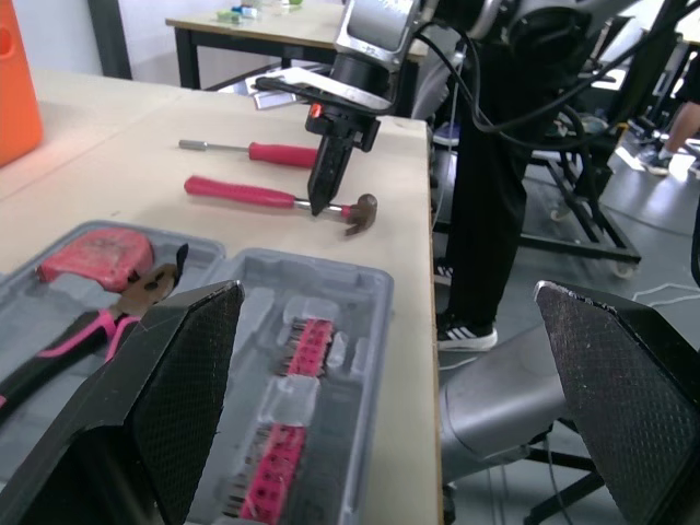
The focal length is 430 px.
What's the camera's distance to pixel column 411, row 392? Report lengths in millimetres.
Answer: 256 millimetres
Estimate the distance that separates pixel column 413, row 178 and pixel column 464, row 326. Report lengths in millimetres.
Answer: 859 millimetres
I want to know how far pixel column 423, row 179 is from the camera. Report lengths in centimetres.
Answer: 51.5 centimetres
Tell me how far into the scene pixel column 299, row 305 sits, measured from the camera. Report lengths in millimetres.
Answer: 284 millimetres
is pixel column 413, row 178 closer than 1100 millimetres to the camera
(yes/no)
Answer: yes
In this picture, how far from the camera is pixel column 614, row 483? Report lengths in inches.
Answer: 2.9 inches
